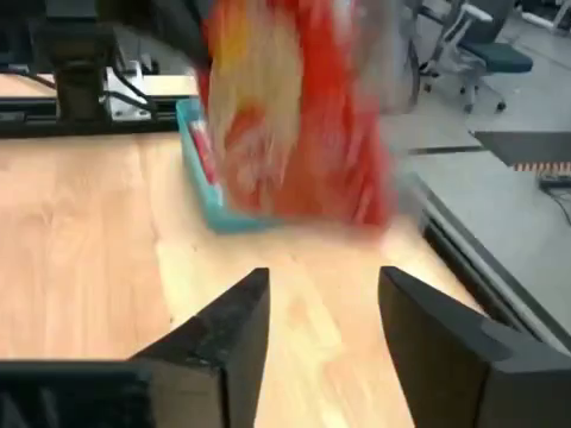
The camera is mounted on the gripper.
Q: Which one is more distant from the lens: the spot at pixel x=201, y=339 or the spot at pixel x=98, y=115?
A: The spot at pixel x=98, y=115 is the more distant one.
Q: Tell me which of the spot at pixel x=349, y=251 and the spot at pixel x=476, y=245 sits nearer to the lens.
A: The spot at pixel x=349, y=251, by the look of it.
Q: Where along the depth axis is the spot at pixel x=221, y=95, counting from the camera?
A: I'd estimate 187 millimetres.
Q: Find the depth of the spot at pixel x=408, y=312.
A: Estimated at 85 millimetres.
